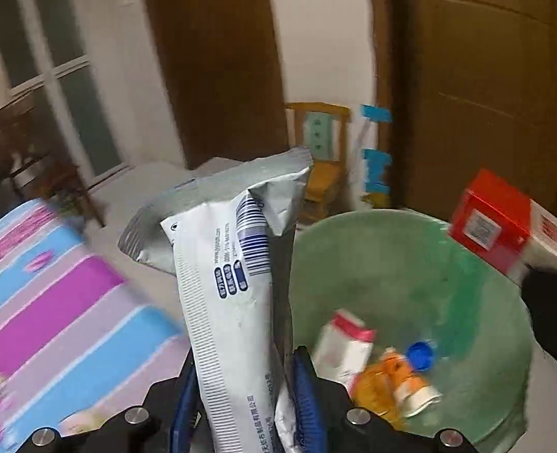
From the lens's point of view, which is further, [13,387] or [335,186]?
[335,186]

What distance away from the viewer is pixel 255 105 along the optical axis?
68.91 inches

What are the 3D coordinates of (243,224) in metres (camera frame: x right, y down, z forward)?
(-0.010, -0.001, 0.091)

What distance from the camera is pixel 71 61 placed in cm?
171.4

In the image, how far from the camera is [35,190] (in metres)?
1.46

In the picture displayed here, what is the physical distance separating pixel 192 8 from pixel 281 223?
6.661 feet

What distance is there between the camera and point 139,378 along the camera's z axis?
0.620ft

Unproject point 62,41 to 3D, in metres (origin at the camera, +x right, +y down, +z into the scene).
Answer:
(-1.464, -1.414, 1.594)

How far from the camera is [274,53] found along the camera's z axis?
4.182 feet

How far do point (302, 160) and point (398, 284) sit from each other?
0.29 metres

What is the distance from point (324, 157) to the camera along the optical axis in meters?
1.38

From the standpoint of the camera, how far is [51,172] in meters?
1.59

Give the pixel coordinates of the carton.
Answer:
(512, 238)

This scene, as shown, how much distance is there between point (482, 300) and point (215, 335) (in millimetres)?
288

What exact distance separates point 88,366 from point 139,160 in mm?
2536

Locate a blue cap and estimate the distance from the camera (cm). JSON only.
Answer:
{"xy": [422, 354], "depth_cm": 35.3}

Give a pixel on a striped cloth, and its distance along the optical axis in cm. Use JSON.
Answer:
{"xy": [52, 315], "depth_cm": 23.9}

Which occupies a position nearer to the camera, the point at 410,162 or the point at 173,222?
the point at 173,222

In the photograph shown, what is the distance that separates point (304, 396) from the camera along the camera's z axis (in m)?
0.08

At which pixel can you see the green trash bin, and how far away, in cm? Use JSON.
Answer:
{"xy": [481, 284], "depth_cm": 26.1}

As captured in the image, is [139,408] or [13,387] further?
[13,387]

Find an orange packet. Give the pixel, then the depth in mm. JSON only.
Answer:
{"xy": [378, 382], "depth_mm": 299}
